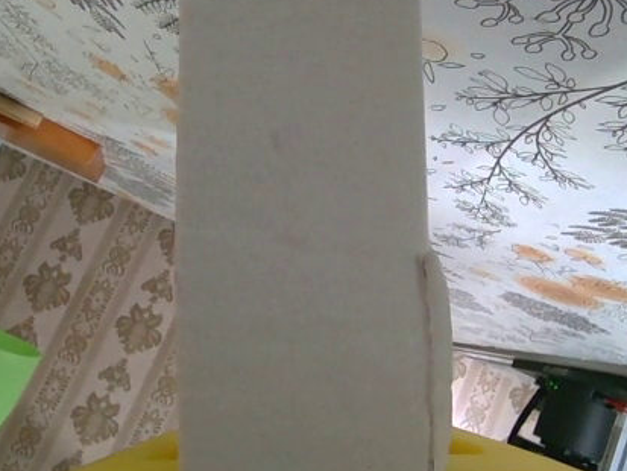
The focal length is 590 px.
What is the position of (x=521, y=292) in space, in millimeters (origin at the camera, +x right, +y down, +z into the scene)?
(117, 32, 335)

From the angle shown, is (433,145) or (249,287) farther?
(433,145)

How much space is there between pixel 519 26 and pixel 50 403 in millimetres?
844

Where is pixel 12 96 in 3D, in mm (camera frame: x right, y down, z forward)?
(-212, -98, 411)

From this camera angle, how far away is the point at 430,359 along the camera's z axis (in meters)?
0.064

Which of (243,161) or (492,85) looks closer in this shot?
(243,161)

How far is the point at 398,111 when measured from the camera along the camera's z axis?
0.063 meters

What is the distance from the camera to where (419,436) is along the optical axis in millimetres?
64

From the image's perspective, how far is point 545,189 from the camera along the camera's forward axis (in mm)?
184

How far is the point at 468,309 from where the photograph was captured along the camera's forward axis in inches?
18.24

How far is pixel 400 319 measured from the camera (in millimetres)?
63

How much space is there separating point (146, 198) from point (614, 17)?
23.98 inches

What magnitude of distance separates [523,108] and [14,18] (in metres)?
0.210

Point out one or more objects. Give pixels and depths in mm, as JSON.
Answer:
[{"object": "paper box", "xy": [301, 205], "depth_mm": 63}]

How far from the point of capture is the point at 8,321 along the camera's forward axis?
2.674 ft

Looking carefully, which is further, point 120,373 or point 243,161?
point 120,373

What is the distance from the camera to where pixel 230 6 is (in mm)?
62

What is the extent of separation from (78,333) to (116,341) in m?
0.054
